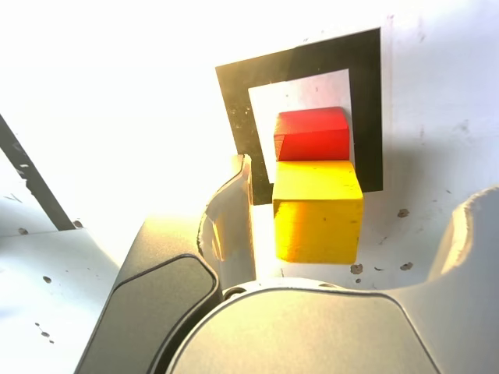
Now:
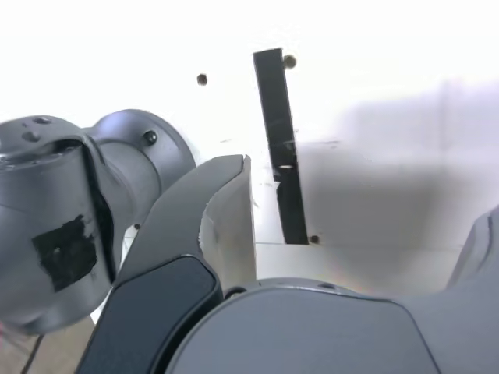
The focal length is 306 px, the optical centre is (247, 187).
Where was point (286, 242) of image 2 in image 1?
[58, 229]
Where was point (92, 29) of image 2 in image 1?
out of view
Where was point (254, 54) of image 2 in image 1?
out of view
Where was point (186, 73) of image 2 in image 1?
out of view
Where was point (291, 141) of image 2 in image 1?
[15, 141]
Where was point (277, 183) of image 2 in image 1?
[25, 179]
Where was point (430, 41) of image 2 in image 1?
[74, 47]
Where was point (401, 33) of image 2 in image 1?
[49, 41]
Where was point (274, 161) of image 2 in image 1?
[12, 160]
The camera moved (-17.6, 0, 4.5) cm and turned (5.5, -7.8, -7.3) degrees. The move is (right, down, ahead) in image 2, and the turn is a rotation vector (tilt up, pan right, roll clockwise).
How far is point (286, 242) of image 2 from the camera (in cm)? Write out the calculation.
Same point in image 1: (58, 229)
Lens distortion: small
With the camera's turn undone = (58, 229) rotated by (-5.5, 7.8, 7.3) degrees = (104, 235)
Disparity in x = 104 − 286 = -182 px
Pixels from centre = 104 − 247 = -143 px
Depth = (focal length × move right − pixels from centre × move ahead) / disparity = (306 × (-17.6) − (-143) × 4.5) / (-182) = (-5385.6 − (-643.5)) / (-182) = -4742.1 / (-182) = 26.1 cm
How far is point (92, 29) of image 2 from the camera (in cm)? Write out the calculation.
Same point in image 1: out of view, so can't triangulate
Depth ≈ 23.2 cm
